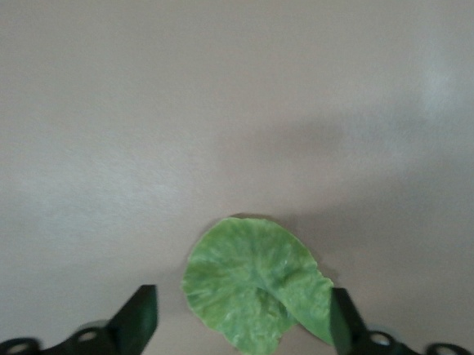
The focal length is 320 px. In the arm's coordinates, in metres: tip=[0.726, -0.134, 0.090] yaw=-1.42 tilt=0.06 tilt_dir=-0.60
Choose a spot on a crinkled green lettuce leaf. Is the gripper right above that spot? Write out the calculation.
Crinkled green lettuce leaf: at (253, 281)
Spot straight below the gripper: (246, 260)
Error right in the image ≈ 0.005 m
Error up in the image ≈ -0.017 m
Image right, in the arm's axes = (cos(yaw), sin(yaw)) = (cos(-1.42), sin(-1.42)) = (0.150, -0.989)
Image up, in the arm's axes = (-sin(yaw), cos(yaw)) = (0.989, 0.150)
Move = error right × image right + error up × image up = 0.005 × (0.150, -0.989) + (-0.017) × (0.989, 0.150) = (-0.016, -0.007) m
Target = tip + move = (0.726, -0.134) + (-0.016, -0.007) = (0.710, -0.141) m
Length of the move = √((-0.016)² + (-0.007)²) = 0.017 m
Lined up (within 0.02 m)? 0.017 < 0.02, so yes
